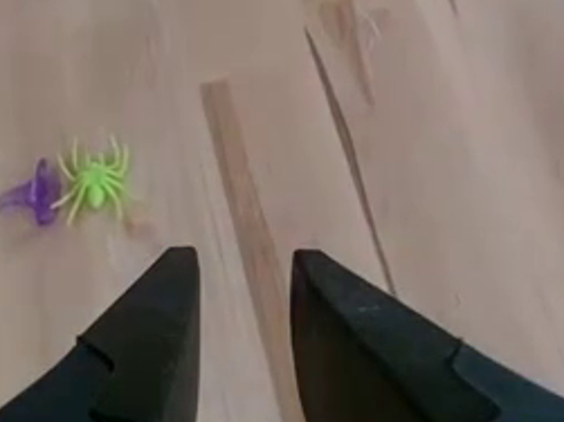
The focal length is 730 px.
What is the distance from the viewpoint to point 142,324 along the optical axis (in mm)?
78

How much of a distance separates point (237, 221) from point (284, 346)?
44mm

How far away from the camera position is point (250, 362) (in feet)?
0.767

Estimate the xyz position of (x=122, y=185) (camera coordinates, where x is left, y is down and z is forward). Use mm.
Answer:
(56, -9, 253)

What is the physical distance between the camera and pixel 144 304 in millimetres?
84

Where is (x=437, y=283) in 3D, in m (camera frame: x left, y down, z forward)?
(-0.048, 0.023, 0.242)

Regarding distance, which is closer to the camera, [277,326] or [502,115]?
[277,326]

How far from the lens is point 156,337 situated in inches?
2.97

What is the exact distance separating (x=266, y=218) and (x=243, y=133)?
0.108 ft

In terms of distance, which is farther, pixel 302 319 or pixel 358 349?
pixel 302 319

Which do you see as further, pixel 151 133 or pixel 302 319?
pixel 151 133

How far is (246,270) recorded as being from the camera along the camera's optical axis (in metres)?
0.243

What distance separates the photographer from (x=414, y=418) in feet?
0.224

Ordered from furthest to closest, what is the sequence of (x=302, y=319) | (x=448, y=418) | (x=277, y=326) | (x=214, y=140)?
1. (x=214, y=140)
2. (x=277, y=326)
3. (x=302, y=319)
4. (x=448, y=418)

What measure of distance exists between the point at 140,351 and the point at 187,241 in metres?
0.175

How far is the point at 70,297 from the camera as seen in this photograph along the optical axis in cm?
24.0

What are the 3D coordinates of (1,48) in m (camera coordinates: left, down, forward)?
(0.110, -0.063, 0.271)

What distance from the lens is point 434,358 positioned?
75mm

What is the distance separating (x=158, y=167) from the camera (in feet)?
0.837

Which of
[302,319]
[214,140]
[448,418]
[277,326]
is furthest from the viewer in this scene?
[214,140]

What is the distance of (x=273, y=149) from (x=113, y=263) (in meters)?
0.068

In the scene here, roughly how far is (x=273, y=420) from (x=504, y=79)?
142 millimetres

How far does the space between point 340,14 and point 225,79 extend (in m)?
0.050
